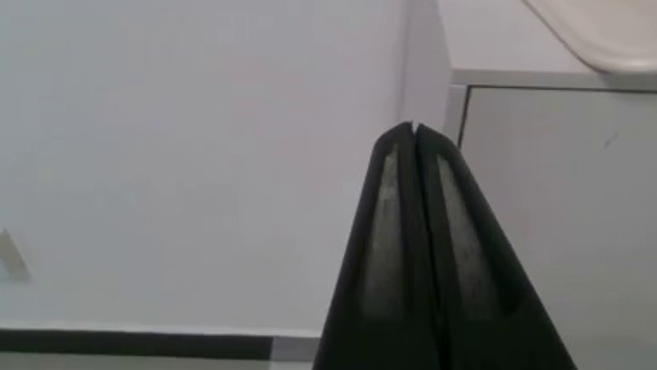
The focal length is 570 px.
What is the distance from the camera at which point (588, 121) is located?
24.9cm

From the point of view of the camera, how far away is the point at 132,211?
64.7cm

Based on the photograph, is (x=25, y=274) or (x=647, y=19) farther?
(x=25, y=274)

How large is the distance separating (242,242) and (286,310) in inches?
5.61

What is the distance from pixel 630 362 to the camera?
395mm

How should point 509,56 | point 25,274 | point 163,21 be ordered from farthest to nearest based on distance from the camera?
point 25,274 > point 163,21 > point 509,56

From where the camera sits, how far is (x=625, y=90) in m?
0.237

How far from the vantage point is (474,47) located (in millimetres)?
243

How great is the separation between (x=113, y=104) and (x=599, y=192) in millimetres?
449

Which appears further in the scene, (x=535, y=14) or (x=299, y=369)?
(x=299, y=369)

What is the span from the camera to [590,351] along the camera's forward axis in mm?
387

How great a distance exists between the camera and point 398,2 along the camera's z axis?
1.534 feet

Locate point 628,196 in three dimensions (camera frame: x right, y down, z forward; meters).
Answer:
(0.156, 0.006, 0.280)

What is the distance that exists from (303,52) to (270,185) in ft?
0.543

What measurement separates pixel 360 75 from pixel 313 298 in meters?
0.344

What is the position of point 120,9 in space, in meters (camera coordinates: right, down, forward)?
(-0.178, -0.151, 0.486)

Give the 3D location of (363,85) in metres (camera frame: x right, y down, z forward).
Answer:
(0.033, -0.094, 0.525)

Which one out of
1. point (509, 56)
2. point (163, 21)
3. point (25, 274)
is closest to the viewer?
point (509, 56)

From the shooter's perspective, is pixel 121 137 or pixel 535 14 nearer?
pixel 535 14

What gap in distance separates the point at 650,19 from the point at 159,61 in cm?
41.0

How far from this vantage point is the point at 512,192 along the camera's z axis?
0.279 m

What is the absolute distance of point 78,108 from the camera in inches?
21.91

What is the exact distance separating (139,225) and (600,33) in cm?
55.7
